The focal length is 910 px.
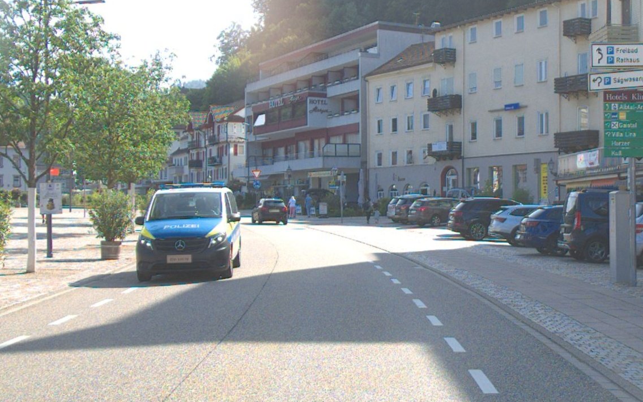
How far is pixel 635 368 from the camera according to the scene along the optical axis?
27.7 feet

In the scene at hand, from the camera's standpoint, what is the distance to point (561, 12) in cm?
6398

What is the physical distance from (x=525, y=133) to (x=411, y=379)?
201ft

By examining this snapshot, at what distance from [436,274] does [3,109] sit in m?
11.2

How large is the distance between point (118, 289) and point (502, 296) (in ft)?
24.1

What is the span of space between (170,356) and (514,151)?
6104cm

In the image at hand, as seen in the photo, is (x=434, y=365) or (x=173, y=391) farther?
(x=434, y=365)

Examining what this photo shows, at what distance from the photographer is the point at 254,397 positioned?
7276 mm

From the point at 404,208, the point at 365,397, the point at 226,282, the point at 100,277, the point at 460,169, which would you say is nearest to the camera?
the point at 365,397

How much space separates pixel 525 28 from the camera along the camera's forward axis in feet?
221

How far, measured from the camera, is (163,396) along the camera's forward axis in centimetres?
741

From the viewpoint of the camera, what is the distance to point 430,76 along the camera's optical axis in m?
77.6

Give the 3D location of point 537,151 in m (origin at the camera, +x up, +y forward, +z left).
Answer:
(3.51, 65.93, -15.85)

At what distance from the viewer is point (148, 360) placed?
908 cm

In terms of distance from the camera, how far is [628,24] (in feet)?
127

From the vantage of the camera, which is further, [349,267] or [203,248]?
[349,267]

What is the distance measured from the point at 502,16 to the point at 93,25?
5155cm

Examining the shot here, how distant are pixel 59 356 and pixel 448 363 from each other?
13.2ft

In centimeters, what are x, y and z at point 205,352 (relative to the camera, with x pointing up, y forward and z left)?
(-149, 962, 119)

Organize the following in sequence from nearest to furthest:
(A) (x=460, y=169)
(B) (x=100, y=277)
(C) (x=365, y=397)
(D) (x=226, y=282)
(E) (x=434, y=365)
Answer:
1. (C) (x=365, y=397)
2. (E) (x=434, y=365)
3. (D) (x=226, y=282)
4. (B) (x=100, y=277)
5. (A) (x=460, y=169)

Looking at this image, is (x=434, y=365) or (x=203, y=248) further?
(x=203, y=248)

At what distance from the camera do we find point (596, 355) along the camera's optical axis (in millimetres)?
9352

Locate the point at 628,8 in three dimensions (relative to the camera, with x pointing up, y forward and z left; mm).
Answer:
(8059, 39072, -13444)
